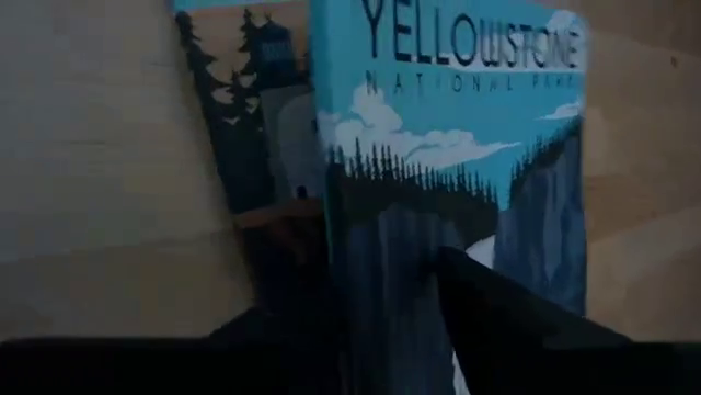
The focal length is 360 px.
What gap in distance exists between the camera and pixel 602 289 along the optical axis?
0.247 metres

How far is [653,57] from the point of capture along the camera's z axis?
0.250 metres

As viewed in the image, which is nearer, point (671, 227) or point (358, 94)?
point (358, 94)

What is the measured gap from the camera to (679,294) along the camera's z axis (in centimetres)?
32.9

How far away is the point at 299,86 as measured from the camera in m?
0.102

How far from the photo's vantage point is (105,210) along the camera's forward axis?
9.2 cm

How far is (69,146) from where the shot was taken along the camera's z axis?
0.285 ft

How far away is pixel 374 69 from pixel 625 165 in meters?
0.241

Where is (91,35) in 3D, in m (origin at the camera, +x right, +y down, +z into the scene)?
(-0.065, -0.041, 0.087)

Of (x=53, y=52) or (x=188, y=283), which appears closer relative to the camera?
(x=53, y=52)

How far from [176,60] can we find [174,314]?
0.235ft

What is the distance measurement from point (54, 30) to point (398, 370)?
4.91 inches

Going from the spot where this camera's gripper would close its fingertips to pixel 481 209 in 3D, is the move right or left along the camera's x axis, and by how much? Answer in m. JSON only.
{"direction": "right", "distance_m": 0.034}

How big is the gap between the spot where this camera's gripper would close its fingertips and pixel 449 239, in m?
0.022

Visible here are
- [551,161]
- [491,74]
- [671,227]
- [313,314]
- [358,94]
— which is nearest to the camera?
[313,314]

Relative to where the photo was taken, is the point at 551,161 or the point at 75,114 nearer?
the point at 75,114

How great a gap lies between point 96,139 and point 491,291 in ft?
0.334

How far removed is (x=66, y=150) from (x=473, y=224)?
11.9cm

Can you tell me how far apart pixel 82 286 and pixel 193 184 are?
0.038 metres

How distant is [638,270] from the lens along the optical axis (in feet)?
0.901

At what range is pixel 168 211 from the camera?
0.100 metres

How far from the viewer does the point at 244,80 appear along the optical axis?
0.094 m

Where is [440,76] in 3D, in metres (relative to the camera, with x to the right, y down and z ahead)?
(0.026, -0.037, 0.105)

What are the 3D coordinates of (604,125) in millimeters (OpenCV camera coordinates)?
(160, -48, 224)

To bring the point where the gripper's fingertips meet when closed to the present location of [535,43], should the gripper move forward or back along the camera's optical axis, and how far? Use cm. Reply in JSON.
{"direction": "forward", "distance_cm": 2.4}

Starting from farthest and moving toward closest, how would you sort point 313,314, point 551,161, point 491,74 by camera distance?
point 551,161
point 491,74
point 313,314

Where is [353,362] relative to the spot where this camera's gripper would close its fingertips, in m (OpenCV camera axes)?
(-0.010, 0.025, -0.012)
